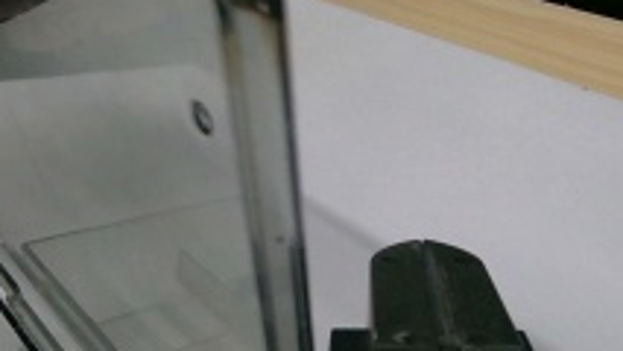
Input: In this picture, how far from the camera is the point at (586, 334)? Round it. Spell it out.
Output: Twenty centimetres
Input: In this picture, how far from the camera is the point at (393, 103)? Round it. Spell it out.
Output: Thirty-three centimetres
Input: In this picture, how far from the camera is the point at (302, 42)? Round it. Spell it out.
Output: Thirty-nine centimetres
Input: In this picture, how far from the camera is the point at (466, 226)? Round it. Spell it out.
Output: Twenty-five centimetres
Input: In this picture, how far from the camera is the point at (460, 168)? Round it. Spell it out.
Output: Twenty-eight centimetres
